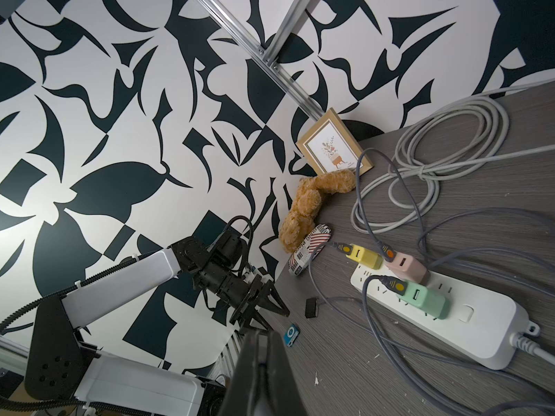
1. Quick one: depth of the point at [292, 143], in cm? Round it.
82 centimetres
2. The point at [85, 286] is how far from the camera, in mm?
365 millimetres
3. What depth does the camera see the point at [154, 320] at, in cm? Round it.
67 centimetres
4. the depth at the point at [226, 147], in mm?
732 millimetres
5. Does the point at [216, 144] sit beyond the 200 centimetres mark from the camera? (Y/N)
N
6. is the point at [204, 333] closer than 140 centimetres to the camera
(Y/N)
Y
